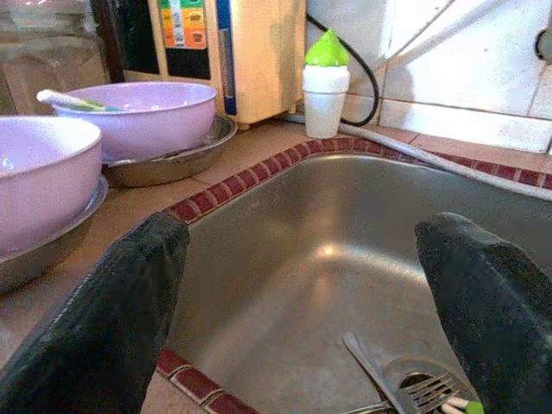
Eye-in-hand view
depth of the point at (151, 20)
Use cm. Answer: Roughly 39.9 cm from the viewpoint.
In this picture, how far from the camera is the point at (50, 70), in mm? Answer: Roughly 365 mm.
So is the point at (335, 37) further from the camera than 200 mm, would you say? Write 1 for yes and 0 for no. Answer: 1
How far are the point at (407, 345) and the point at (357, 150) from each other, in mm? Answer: Close to 210 mm.
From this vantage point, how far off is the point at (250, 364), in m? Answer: It's about 0.315 m away.
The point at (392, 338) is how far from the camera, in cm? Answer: Close to 34.5 cm.
